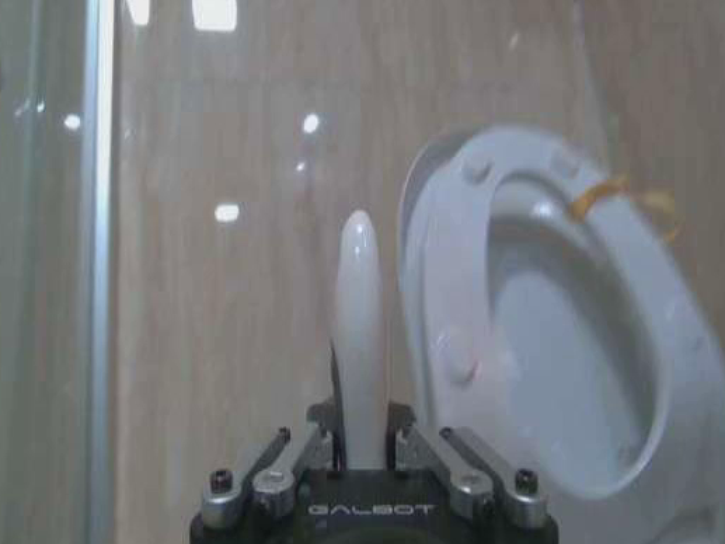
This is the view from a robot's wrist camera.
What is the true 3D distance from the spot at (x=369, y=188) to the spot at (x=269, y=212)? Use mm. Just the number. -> 201
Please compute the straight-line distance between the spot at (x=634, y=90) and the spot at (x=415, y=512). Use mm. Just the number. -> 1130
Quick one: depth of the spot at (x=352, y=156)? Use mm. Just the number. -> 901
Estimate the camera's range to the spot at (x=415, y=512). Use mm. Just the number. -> 116
